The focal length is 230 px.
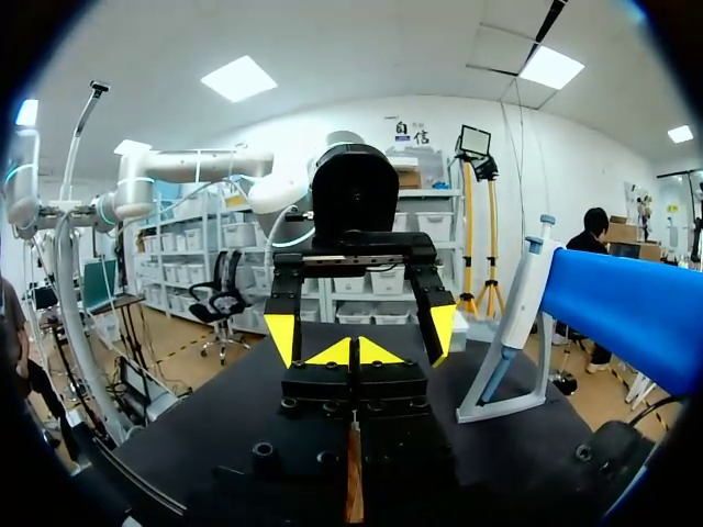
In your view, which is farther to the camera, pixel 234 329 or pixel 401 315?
pixel 234 329

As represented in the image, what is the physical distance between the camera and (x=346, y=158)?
153mm

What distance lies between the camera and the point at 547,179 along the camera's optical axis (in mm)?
1912

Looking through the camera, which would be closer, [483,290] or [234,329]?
[483,290]

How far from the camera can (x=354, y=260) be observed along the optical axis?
189mm

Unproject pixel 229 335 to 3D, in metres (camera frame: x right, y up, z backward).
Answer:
(-1.339, -0.835, -2.078)

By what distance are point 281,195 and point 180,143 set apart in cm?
385.9

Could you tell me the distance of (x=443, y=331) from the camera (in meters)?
0.131

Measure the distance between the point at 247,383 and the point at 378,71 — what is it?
8.201 feet

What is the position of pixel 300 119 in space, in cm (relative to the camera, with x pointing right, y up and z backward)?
(-67.1, 165.2, -238.8)

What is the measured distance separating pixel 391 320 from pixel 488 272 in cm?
112.2

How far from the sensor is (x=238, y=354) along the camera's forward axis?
1.796m

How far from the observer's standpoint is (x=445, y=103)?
2.067m

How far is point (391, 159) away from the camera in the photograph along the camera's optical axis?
6.016 ft

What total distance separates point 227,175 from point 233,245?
171.0 cm

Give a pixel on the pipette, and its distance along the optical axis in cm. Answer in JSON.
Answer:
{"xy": [515, 318], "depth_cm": 19.1}

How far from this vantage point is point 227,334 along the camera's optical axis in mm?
2063
